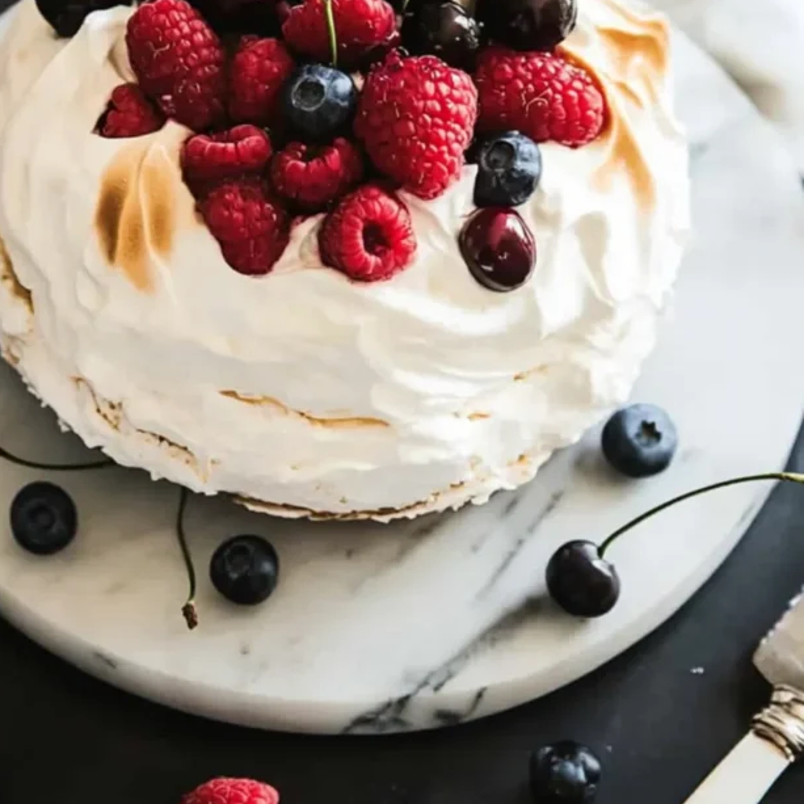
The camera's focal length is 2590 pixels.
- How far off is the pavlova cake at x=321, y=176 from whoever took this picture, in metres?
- 0.53 m
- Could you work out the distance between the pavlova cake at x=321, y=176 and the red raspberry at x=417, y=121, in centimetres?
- 2 cm
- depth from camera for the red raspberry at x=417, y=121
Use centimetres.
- 52 cm
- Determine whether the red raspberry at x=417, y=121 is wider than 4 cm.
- no
